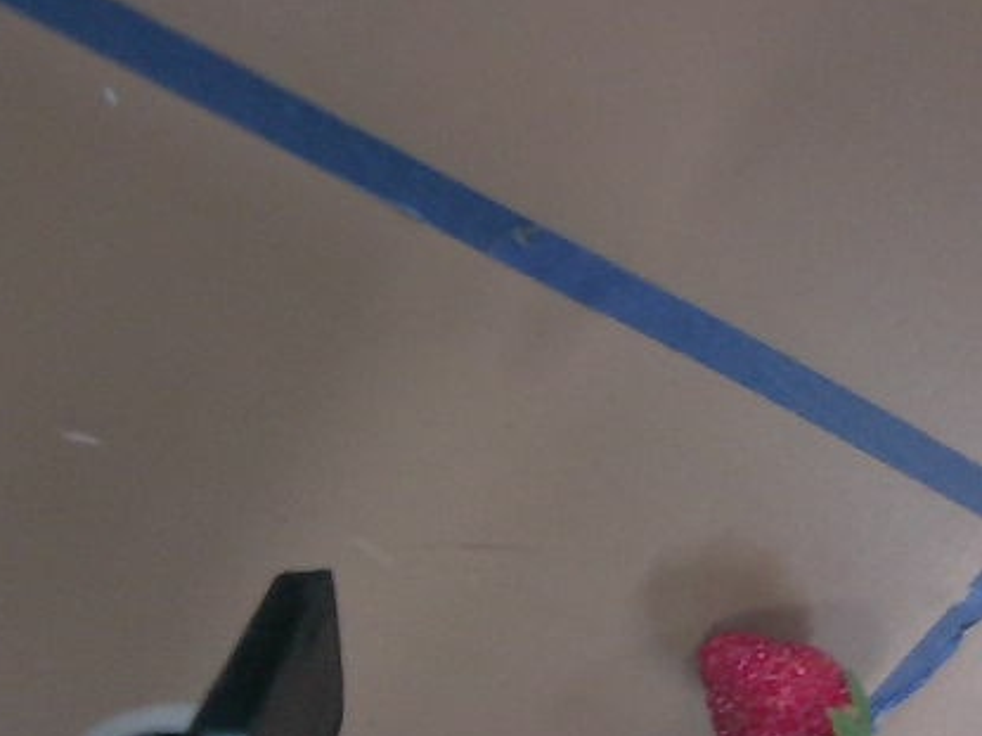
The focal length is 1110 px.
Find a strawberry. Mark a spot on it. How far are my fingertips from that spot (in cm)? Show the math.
Where the fingertips would meet: at (665, 599), depth ≈ 15.9 cm
Strawberry: at (791, 713), depth ≈ 22.4 cm
Forward = object depth - fingertip depth = 22.4 - 15.9 = 6.5 cm
Right of the fingertips ≈ 3.0 cm
Down from the fingertips ≈ 3.9 cm
Distance = √(forward² + right² + down²) = √(6.5² + 3.0² + 3.9²) = 8.2 cm
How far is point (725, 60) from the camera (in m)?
0.193
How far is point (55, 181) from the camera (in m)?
0.185
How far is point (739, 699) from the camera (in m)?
0.230
